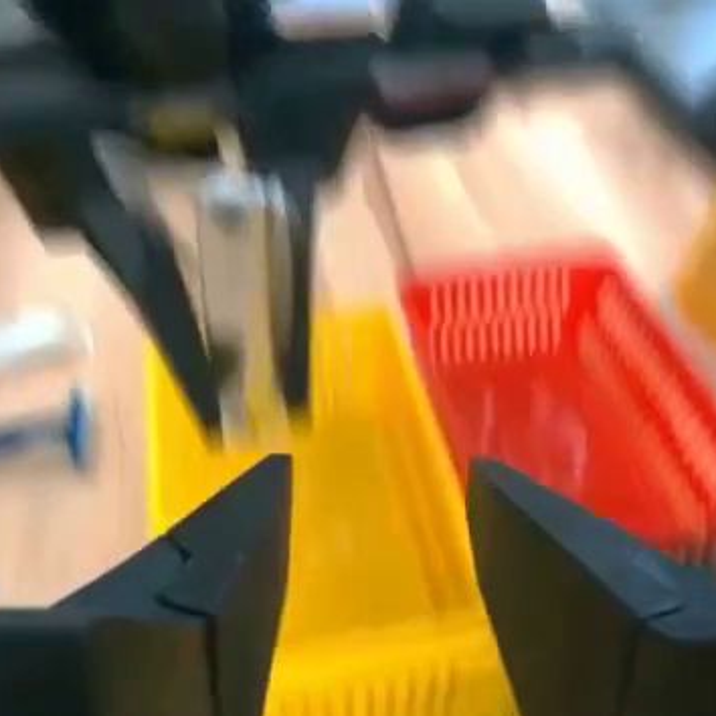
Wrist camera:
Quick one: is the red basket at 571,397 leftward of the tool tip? No.
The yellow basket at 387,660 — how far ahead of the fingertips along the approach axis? 65 mm.
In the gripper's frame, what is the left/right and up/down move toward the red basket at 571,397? 113 mm right, 78 mm down.
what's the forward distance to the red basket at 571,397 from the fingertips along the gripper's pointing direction 217 mm.
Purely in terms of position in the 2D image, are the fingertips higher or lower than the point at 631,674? Higher.
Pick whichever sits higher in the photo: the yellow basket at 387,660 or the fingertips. The fingertips.
